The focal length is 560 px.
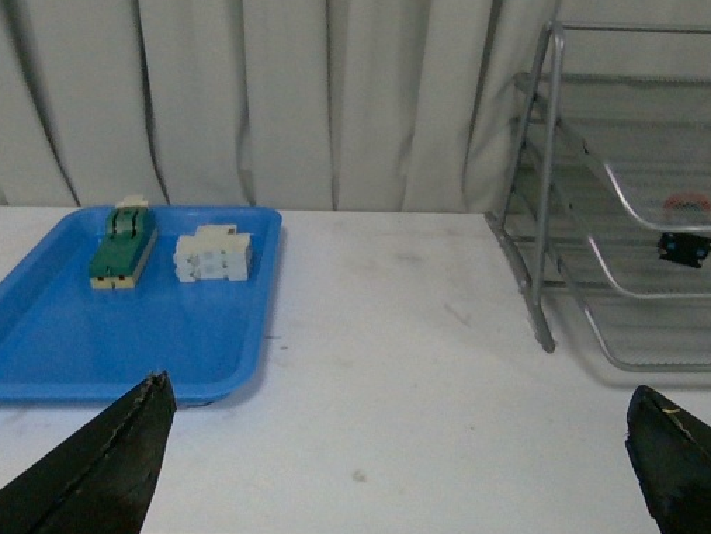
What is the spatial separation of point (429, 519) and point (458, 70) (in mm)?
474

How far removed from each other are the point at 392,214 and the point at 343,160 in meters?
0.106

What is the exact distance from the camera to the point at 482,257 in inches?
26.27

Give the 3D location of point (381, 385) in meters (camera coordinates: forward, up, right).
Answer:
(0.480, -0.101, 0.022)

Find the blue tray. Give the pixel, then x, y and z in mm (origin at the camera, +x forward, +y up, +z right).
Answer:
[31, 340], at (520, -70, -307)

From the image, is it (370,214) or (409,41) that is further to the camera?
(370,214)

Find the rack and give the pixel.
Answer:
(651,198)

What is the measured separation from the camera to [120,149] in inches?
27.50

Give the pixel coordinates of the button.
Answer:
(687,241)

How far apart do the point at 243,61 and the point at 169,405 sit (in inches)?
23.92

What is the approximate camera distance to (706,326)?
1.854 ft

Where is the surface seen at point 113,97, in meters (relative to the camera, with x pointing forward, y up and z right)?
(0.657, 0.202, -0.289)

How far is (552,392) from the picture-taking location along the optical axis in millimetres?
479

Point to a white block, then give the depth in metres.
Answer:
(211, 256), 0.592 metres

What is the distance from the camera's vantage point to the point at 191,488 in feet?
1.272

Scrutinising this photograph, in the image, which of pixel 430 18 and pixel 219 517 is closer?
pixel 219 517

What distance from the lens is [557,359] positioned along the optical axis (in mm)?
517

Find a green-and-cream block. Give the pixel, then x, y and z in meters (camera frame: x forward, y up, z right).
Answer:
(121, 243), at (0.610, 0.026, -0.258)

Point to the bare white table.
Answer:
[398, 382]

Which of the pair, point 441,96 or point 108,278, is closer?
point 108,278

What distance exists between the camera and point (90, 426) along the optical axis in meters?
0.082

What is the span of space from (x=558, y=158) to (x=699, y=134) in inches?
10.55

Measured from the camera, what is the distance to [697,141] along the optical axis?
68.1cm
